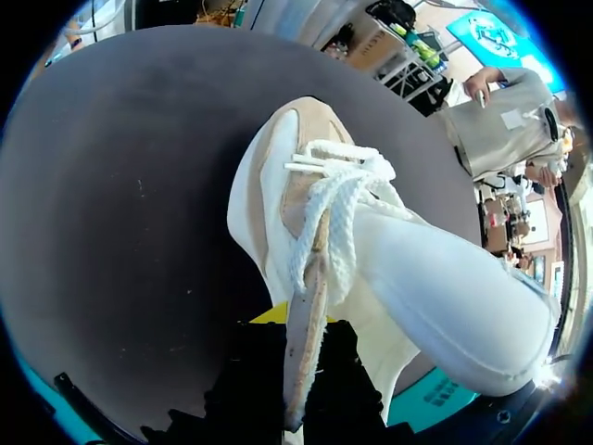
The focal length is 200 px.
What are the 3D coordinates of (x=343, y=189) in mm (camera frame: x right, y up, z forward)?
(22, 17, 87)

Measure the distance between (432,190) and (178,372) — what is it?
48.2 centimetres

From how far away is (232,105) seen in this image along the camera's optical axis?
18.3 cm

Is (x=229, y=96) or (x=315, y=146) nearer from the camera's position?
(x=315, y=146)

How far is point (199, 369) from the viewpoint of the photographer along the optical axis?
12.9 cm

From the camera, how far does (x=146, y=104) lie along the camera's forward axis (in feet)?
0.462

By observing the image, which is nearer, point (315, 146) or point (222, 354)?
point (315, 146)

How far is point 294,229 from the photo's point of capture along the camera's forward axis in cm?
9.2

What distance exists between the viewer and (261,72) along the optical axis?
0.206m

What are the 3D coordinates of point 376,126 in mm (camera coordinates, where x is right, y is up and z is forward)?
(137, 168, 276)

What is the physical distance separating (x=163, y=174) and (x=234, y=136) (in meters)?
0.081

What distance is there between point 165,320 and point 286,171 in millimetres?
155

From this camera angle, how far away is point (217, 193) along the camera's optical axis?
16.5 centimetres

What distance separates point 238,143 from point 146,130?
0.105 metres

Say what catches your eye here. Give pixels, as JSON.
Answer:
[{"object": "shoe", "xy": [372, 242]}]

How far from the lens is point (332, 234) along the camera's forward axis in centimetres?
8.4

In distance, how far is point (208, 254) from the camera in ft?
0.505

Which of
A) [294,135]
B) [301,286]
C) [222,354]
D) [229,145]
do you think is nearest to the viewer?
[301,286]
